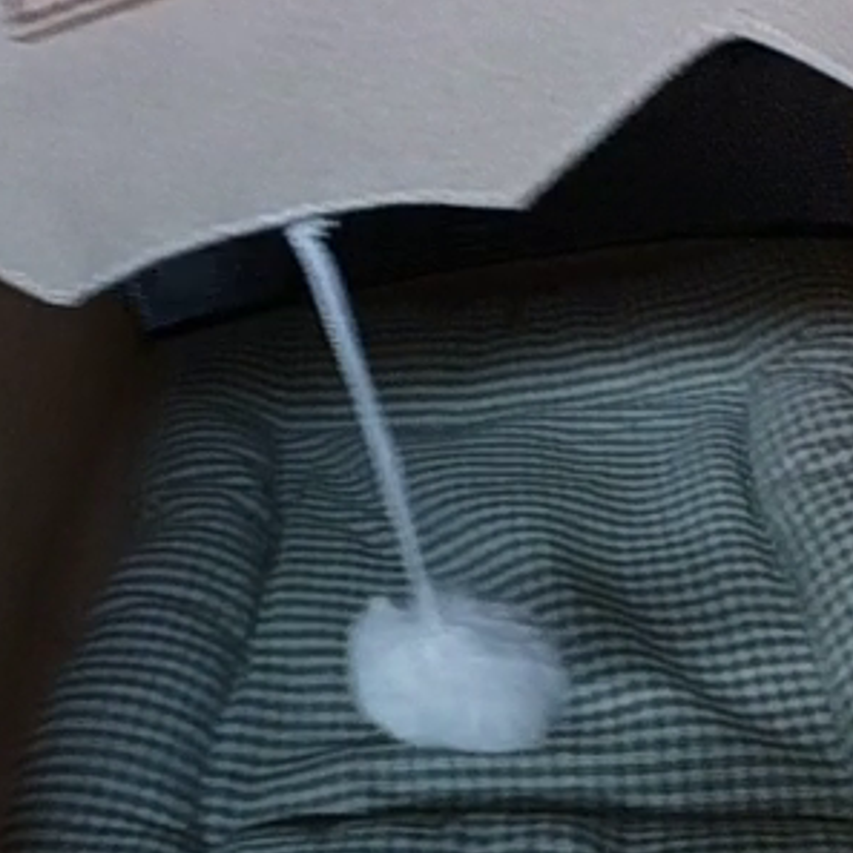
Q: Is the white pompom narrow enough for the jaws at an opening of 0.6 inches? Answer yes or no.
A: no
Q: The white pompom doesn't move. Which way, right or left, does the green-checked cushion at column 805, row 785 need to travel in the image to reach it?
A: left
